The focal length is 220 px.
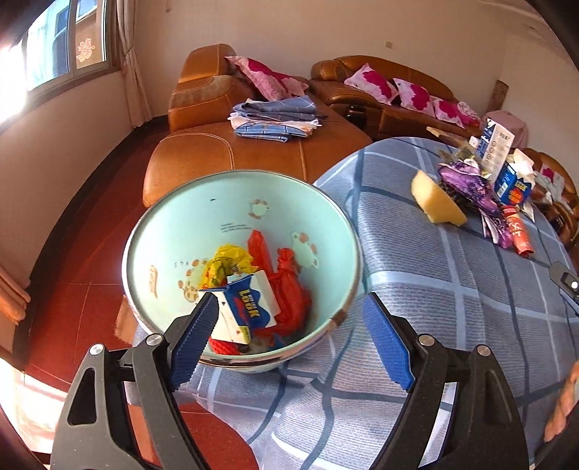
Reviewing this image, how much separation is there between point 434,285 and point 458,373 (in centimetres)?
10.6

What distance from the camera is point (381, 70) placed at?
1.76 metres

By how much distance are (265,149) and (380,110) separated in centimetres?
135.1

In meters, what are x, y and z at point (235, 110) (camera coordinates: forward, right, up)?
(0.881, -0.252, 0.577)

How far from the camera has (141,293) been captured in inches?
5.97

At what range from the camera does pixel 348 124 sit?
995mm

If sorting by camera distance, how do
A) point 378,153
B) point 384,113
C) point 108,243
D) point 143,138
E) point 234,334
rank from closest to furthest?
1. point 234,334
2. point 378,153
3. point 108,243
4. point 384,113
5. point 143,138

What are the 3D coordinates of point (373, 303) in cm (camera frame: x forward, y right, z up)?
(10.0, 4.0, -3.2)

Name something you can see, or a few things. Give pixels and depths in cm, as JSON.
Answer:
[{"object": "yellow wrapper", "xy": [228, 264], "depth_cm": 29.6}, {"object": "pale blue trash bin", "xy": [187, 223], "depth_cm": 25.9}, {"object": "red plastic bag", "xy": [290, 296], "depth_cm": 30.1}]

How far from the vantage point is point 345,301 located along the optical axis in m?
0.15

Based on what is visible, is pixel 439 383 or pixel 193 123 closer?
pixel 439 383

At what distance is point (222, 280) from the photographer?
0.30 meters

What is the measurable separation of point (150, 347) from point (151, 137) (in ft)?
8.17

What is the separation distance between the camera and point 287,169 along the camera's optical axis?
2.502ft

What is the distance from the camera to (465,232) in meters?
0.20

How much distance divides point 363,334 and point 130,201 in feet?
4.81

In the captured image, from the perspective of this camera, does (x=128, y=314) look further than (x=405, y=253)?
Yes

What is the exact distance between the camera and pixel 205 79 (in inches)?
36.06
